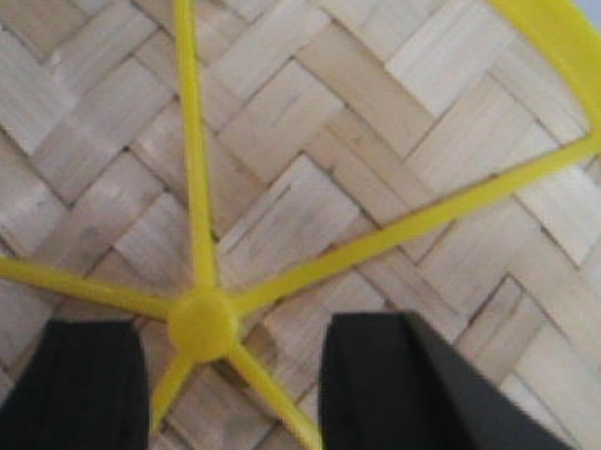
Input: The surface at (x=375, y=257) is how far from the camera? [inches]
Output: 6.8 in.
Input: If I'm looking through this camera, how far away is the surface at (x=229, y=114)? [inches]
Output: 6.9 in.
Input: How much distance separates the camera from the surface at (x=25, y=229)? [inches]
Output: 6.8 in.
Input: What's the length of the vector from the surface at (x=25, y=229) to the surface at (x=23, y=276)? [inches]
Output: 0.4 in.
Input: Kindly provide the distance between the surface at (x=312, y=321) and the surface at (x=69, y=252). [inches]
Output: 2.1 in.
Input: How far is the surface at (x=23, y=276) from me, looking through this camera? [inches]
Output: 6.7 in.
